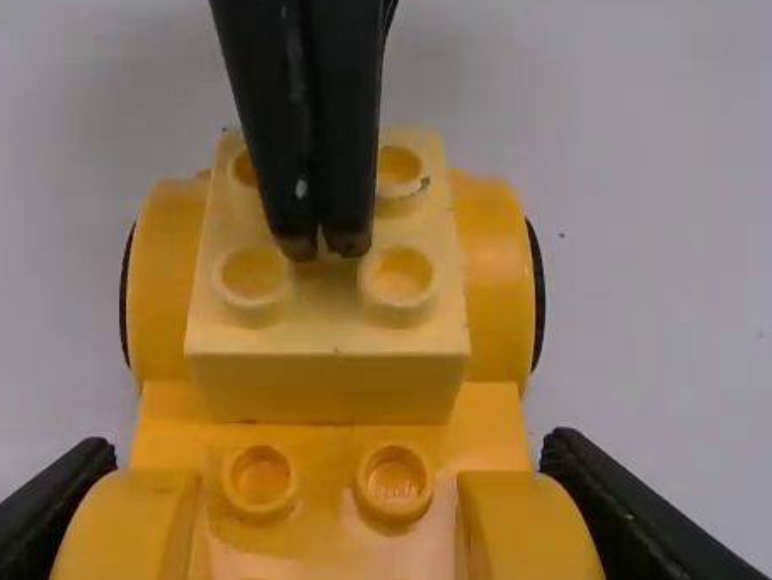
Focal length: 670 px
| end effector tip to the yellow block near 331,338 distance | 3.1 cm. |
